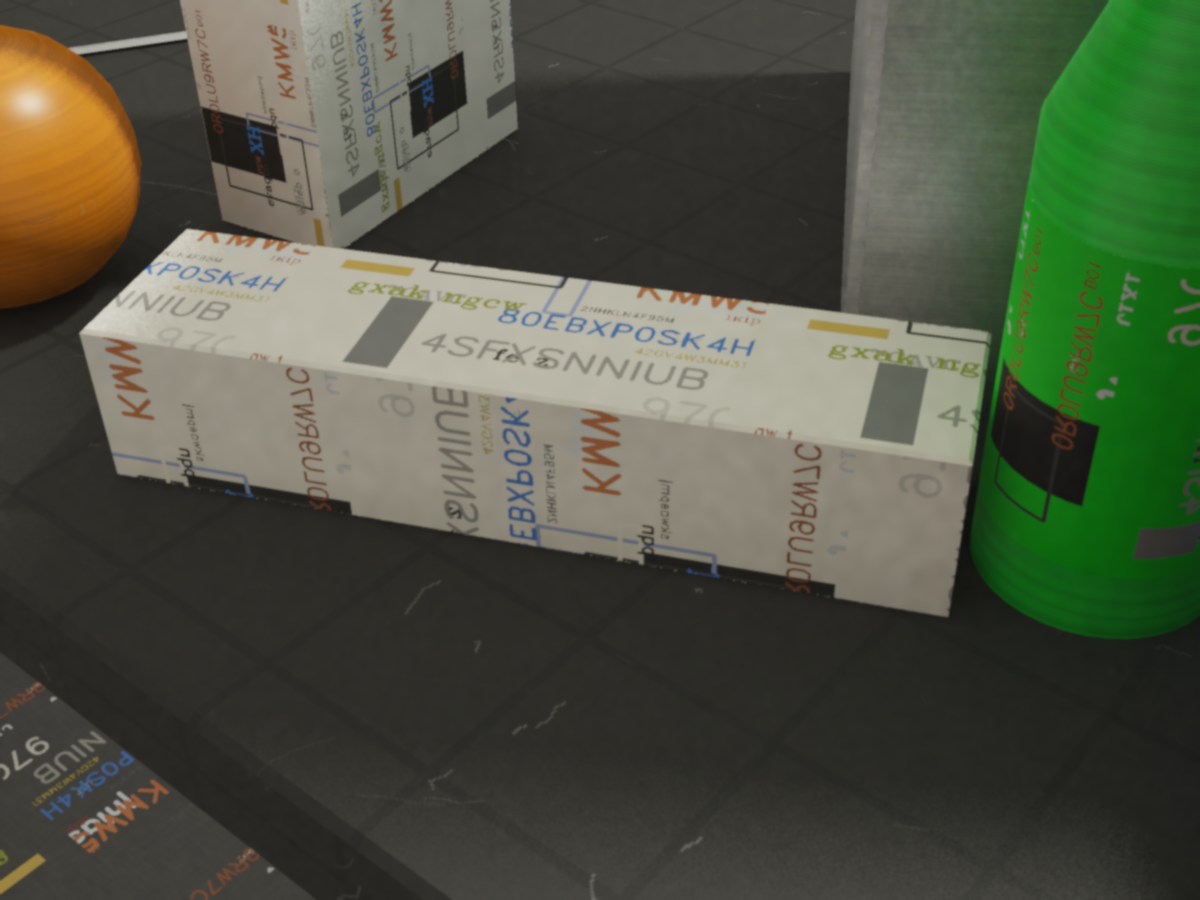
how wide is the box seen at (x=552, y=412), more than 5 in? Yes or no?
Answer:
No
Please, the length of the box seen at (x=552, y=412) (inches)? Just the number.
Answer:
7.0
